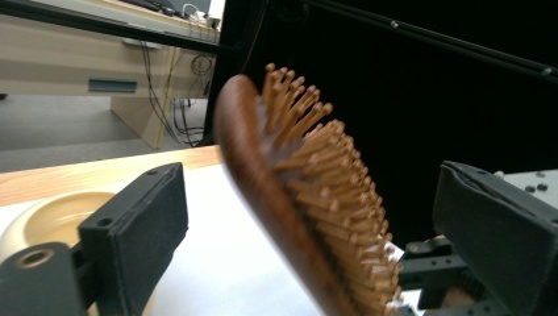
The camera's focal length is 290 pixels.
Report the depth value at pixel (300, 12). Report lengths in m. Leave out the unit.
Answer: 1.38
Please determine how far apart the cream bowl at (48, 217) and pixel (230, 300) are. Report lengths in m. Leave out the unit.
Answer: 0.18
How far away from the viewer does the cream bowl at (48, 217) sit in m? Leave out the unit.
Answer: 0.20
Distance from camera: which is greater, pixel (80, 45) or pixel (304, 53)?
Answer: pixel (304, 53)
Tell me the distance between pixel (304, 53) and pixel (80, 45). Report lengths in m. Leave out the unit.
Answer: 0.97
